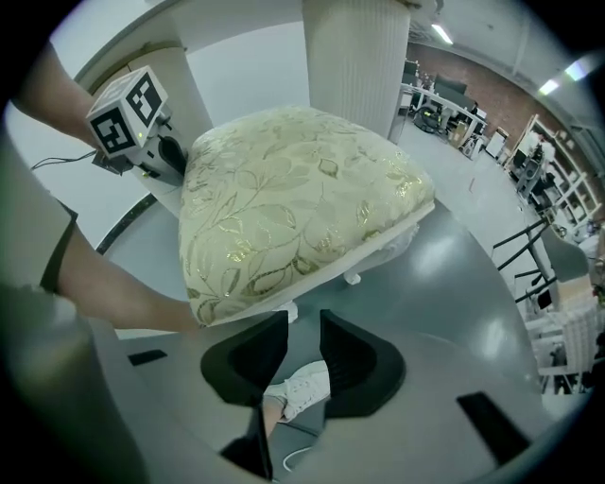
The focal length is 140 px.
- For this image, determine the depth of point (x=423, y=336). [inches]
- About 13.2 in.
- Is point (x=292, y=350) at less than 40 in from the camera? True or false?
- True.
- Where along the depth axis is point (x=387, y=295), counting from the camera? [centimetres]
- About 41.8 cm.
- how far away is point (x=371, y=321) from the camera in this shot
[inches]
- About 15.2 in.
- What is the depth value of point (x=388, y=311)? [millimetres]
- About 392 mm.
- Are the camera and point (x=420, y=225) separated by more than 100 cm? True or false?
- False.
